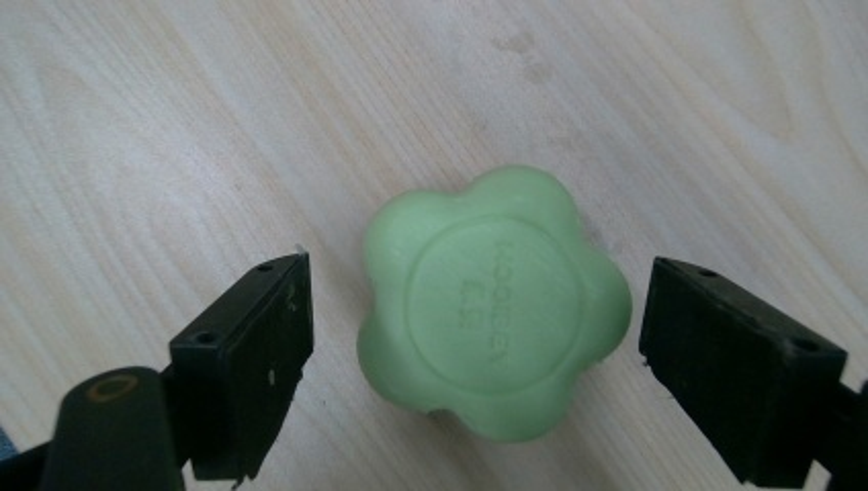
A grasp on the green soap requires a jaw opening of about 59 millimeters.
